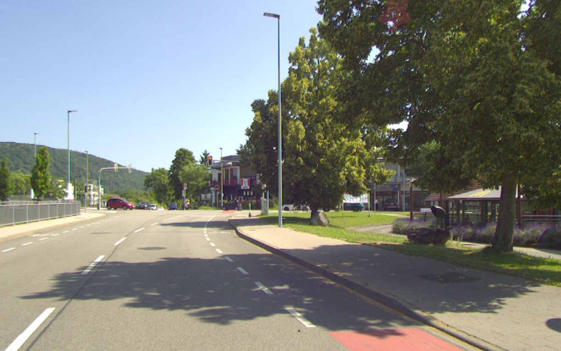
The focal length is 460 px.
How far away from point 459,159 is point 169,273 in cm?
584

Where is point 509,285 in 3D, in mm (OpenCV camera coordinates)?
(3525, 1640, 7190)

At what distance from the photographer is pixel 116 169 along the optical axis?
2344 inches

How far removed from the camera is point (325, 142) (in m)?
25.7

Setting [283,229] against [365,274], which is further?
[283,229]

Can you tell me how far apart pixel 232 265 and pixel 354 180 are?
16407 millimetres

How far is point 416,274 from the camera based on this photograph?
829cm

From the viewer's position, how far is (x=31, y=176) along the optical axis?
112 ft

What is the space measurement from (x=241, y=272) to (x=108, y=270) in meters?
2.78

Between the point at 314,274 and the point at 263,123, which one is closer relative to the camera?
the point at 314,274

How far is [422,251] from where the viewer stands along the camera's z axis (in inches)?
444

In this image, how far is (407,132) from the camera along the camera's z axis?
11814mm

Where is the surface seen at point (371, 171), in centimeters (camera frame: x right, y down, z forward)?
(571, -20, 2945)

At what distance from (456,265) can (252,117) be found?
19.2 meters

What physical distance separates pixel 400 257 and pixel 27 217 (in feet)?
81.7

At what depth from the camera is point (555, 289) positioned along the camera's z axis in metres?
6.89

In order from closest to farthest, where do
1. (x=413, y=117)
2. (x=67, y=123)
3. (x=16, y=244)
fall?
(x=413, y=117) < (x=16, y=244) < (x=67, y=123)

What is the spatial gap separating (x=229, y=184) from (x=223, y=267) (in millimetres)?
64408

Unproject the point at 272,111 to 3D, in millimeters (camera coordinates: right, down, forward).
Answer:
(-536, -3667, 27442)

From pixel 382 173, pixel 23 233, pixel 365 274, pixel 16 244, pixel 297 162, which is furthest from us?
pixel 382 173

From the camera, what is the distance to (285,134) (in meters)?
27.3

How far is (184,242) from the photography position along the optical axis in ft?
51.0

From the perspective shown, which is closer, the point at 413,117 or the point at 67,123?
the point at 413,117
